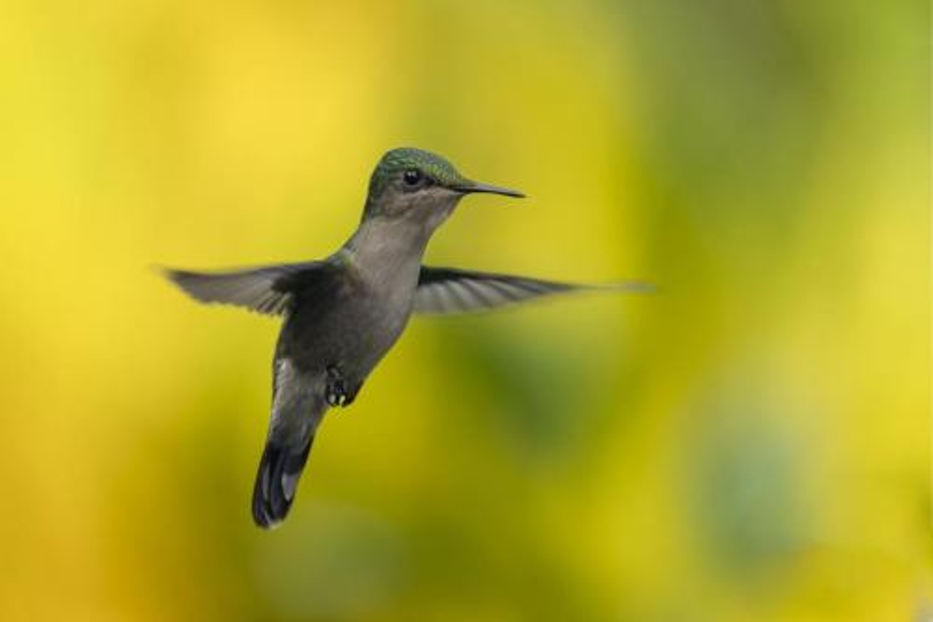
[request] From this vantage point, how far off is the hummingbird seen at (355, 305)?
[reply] 38.4 cm
